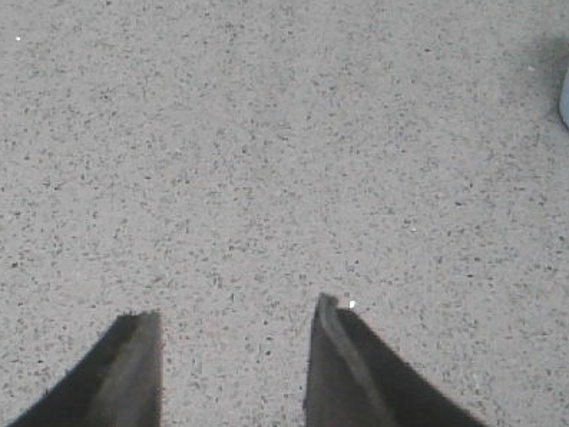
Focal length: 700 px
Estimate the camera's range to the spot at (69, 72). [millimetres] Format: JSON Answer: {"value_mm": 405}
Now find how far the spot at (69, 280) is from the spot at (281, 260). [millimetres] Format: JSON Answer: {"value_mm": 102}
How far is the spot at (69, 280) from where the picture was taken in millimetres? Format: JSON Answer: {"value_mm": 327}
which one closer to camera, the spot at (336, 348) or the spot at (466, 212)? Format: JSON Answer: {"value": "spot at (336, 348)"}
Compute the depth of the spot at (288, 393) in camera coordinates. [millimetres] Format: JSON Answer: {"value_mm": 310}
